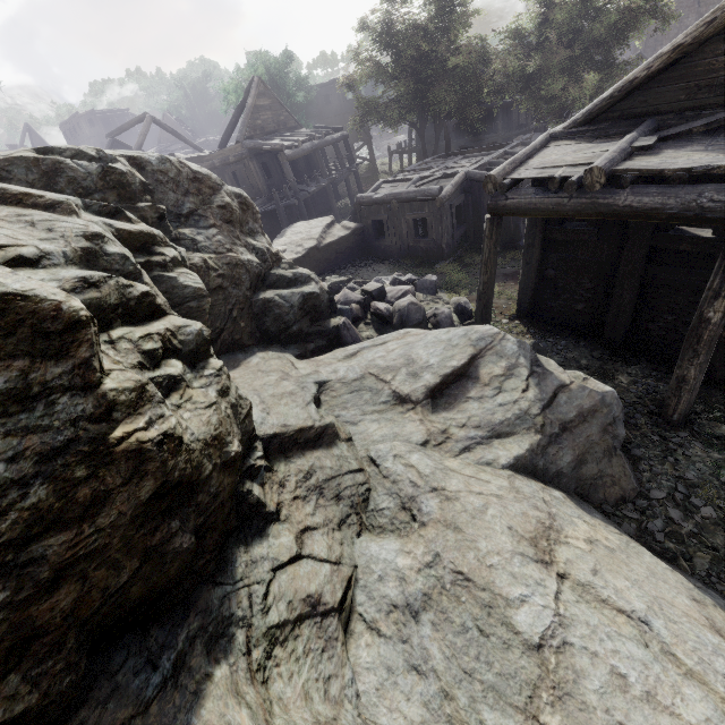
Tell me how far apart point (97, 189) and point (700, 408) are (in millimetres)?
12155

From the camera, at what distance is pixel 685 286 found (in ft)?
26.1

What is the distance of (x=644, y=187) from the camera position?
6270 mm

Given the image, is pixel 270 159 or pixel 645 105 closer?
pixel 645 105

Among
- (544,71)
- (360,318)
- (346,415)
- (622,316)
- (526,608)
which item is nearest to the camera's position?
(526,608)

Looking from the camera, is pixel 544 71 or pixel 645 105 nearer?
pixel 645 105

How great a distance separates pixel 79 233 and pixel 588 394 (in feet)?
26.5

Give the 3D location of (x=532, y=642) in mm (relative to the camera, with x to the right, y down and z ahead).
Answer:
(1665, 2739, 3541)

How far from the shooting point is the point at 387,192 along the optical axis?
16.4m

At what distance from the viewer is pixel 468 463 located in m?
5.89

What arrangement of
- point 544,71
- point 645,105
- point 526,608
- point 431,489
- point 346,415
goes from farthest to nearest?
point 544,71 > point 645,105 > point 346,415 > point 431,489 > point 526,608

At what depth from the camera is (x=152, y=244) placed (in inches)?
210

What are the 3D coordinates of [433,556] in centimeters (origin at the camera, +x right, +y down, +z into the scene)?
(84, 229, 428)

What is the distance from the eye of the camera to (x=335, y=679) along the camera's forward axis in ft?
11.4

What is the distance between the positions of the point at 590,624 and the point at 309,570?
117 inches

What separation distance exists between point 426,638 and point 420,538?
3.34 feet

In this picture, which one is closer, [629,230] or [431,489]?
[431,489]

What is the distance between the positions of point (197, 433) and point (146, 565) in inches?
42.3

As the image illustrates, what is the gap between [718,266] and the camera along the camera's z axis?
584 cm

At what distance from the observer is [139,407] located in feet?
8.85

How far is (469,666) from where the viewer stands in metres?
3.52

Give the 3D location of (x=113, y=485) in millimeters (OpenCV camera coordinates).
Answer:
(-1681, 831, 2451)

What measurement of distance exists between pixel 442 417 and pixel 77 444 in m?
5.44
